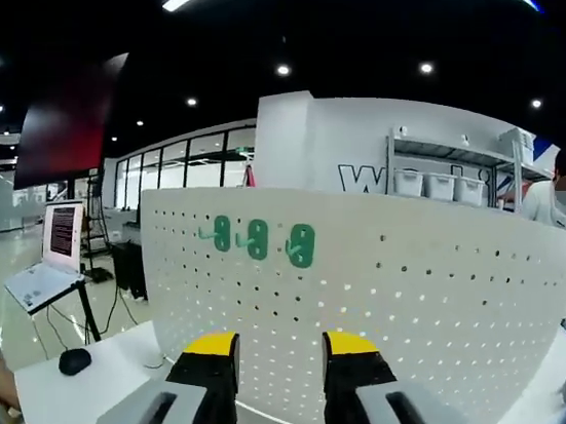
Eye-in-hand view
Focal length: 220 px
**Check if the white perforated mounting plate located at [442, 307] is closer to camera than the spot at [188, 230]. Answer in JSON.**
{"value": true}

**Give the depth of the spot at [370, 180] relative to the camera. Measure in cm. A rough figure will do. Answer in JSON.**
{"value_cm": 239}

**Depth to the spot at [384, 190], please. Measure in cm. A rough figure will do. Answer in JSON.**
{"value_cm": 233}

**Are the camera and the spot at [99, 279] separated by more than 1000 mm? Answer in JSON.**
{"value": true}

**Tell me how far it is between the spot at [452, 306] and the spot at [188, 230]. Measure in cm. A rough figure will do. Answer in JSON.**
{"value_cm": 33}

